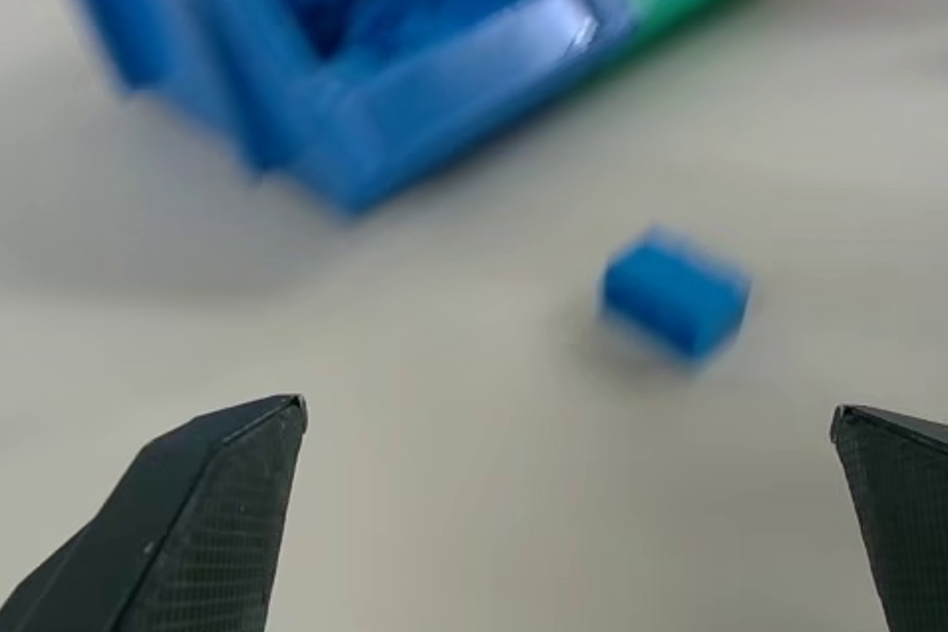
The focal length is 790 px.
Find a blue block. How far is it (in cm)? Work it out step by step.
Location: (674, 295)
Opposite edges: (609, 264), (738, 331)
Size in pixels = √((738 - 609)² + (331 - 264)²) = 145 px
Physical size ≈ 3.6 cm
Distance = focal length × physical size / size in pixels = 790 × 3.6 / 145 = 19.6 cm
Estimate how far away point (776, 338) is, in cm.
19.7
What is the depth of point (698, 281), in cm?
19.2
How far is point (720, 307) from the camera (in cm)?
18.7
